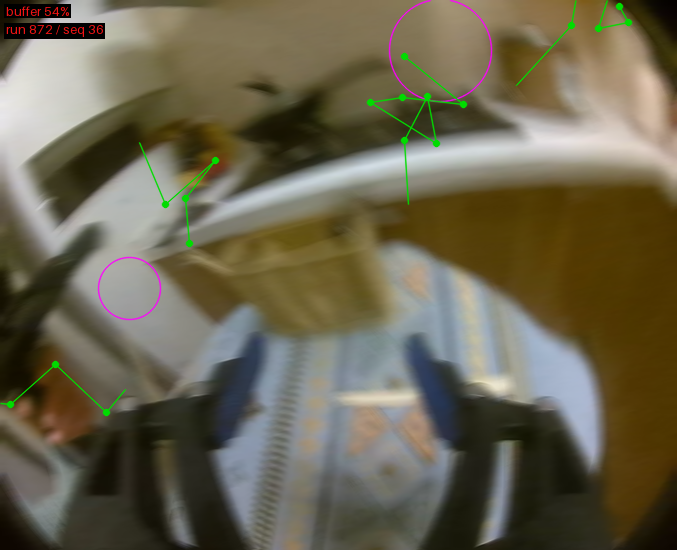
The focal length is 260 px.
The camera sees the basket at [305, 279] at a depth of 270 mm.
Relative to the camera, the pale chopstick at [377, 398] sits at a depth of 263 mm.
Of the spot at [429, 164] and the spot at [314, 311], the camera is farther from the spot at [429, 164].
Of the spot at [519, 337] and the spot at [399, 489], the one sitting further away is the spot at [519, 337].
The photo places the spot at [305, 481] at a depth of 217 mm.
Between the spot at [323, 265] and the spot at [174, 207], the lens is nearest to the spot at [323, 265].
